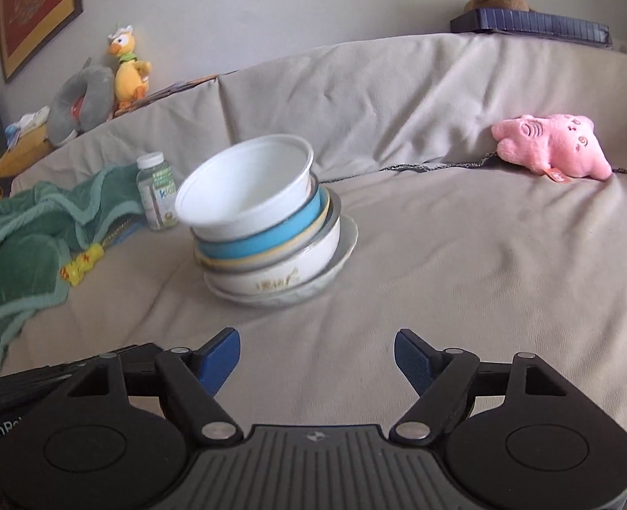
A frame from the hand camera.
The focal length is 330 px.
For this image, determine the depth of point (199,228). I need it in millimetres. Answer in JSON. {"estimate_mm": 290}
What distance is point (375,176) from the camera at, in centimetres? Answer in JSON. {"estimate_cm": 58.3}
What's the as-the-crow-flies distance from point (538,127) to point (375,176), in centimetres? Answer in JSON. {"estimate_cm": 32.9}
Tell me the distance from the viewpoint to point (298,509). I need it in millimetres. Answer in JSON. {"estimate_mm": 38}
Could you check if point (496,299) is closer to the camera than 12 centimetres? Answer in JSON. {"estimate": false}
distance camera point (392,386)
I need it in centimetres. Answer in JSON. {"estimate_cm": 23.7}
